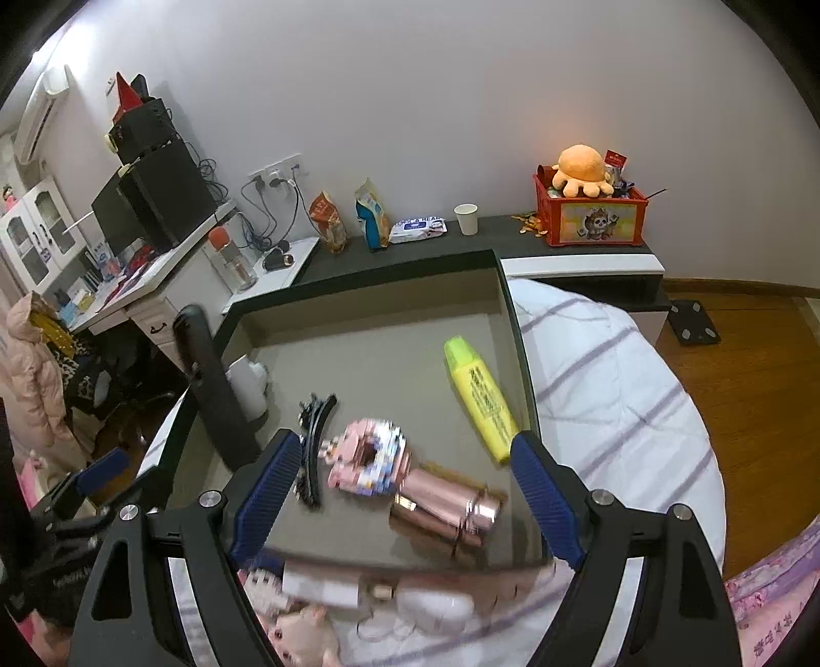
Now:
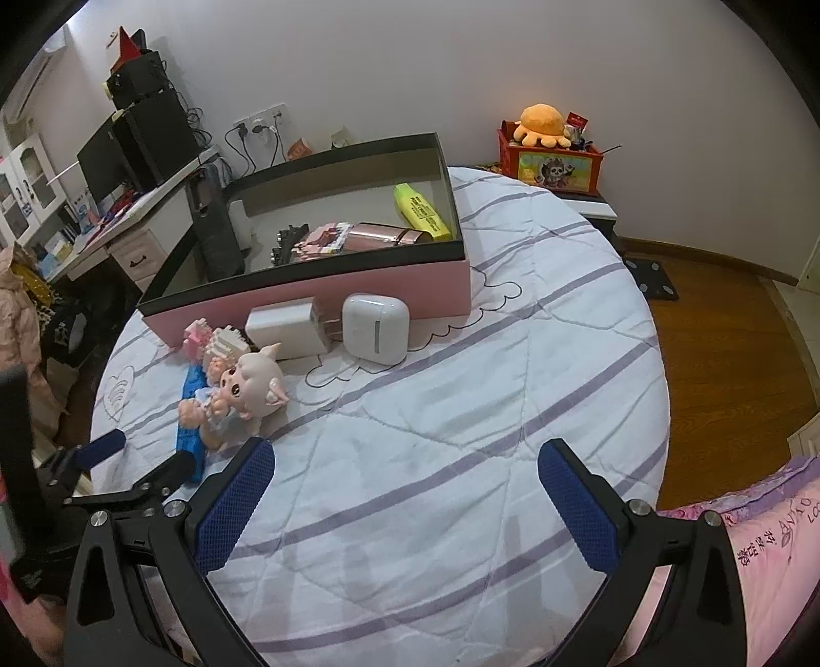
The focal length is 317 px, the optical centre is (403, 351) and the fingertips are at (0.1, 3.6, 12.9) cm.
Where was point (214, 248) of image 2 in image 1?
[222, 427]
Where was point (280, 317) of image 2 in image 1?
[322, 595]
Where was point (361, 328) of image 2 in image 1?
[419, 616]
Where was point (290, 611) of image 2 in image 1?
out of view
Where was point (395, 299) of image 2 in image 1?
[458, 594]
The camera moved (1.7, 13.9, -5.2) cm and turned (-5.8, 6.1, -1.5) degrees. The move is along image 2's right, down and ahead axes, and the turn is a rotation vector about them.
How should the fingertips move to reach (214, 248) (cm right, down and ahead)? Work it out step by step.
In image 1: (222, 427)
Lens distortion: too large to triangulate
Estimated depth ≈ 26.1 cm
Right of the camera ≈ -18.8 cm
Down from the camera ≈ -10.3 cm
From the fingertips = (right, down, depth) - fingertips = (-18.8, -10.3, 26.1) - (0.1, 3.6, 12.9) = (-18.9, -13.9, 13.2) cm
Between the fingers? no
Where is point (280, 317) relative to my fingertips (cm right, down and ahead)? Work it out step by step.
In image 1: (322, 595)
Lens distortion: too large to triangulate
Estimated depth ≈ 19.0 cm
Right of the camera ≈ -7.9 cm
Down from the camera ≈ -2.2 cm
From the fingertips = (right, down, depth) - fingertips = (-7.9, -2.2, 19.0) - (0.1, 3.6, 12.9) = (-8.0, -5.8, 6.1) cm
Between the fingers? no
